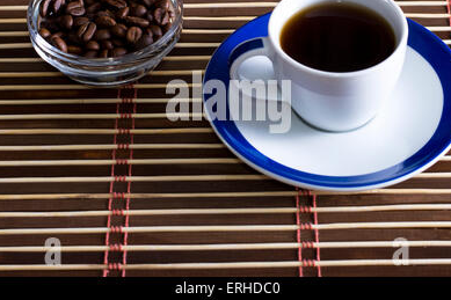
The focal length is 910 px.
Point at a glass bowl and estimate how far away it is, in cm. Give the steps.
Position in the image: (107, 65)
Opposite edges: (31, 42), (182, 15)
Span in pixels = √((182 - 31)² + (42 - 15)²) = 153 px
True span ≈ 8.2 cm
Distance = focal length · true span / span in pixels = 910 · 8.2 / 153 = 48.8 cm
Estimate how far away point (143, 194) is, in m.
0.470
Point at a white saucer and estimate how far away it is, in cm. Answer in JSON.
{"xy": [368, 145], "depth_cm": 45.5}
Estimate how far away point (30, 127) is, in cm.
49.4
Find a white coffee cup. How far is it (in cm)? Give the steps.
Position in the image: (332, 86)
Opposite edges: (269, 26), (390, 93)
Span in pixels = √((390 - 269)² + (93 - 26)²) = 138 px
True span ≈ 6.8 cm
Distance = focal length · true span / span in pixels = 910 · 6.8 / 138 = 44.8 cm
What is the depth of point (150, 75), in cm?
50.9
